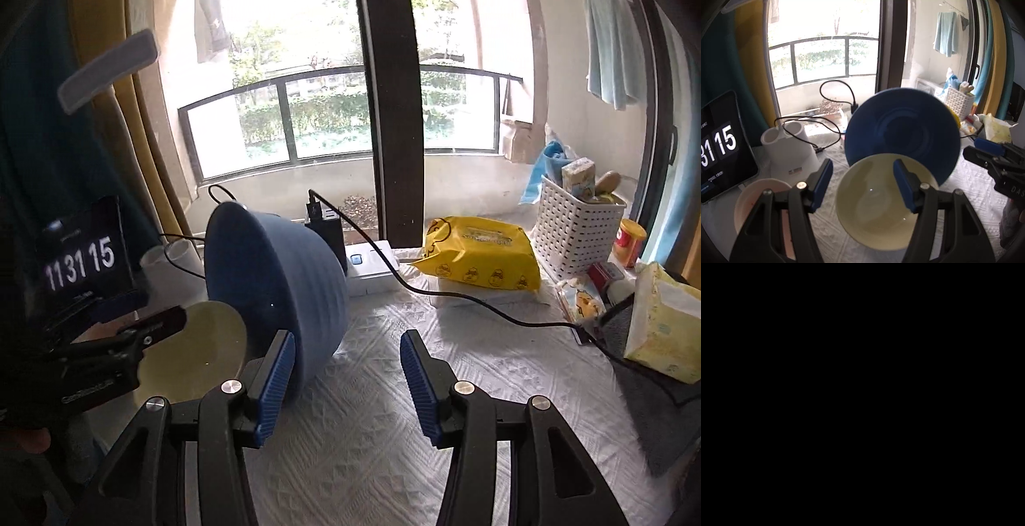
(1) Which is farther from the spot the photo was taken from, the white holder at x=790, y=147 or pixel x=823, y=185?
Solution: white holder at x=790, y=147
(2) How far are pixel x=792, y=142 and the dark blue bowl at x=903, y=131 from each other? Report lengths in cm. Digits only.
Solution: 19.6
(3) which of pixel x=782, y=88 and the dark blue bowl at x=903, y=131 does the camera see from farther away
Solution: pixel x=782, y=88
(4) From this vantage point, how far off is pixel x=792, y=142? Report lengths in cm. Digits only.
Solution: 18.6
(5) Which of these is closer to the viewer: pixel x=875, y=98 or pixel x=915, y=64?
Solution: pixel x=875, y=98
(6) Let me know the depth of pixel x=783, y=105. Report lengths in cm. Digits only.
Solution: 149.4
(7) The white holder at x=790, y=147 to pixel x=783, y=105, how far? Report lengths in cm. Digits only.
Solution: 168.9
(8) Work out how far pixel x=914, y=42 is from the camera's viewpoint. Report lengths in cm. Digits only.
Solution: 158.8
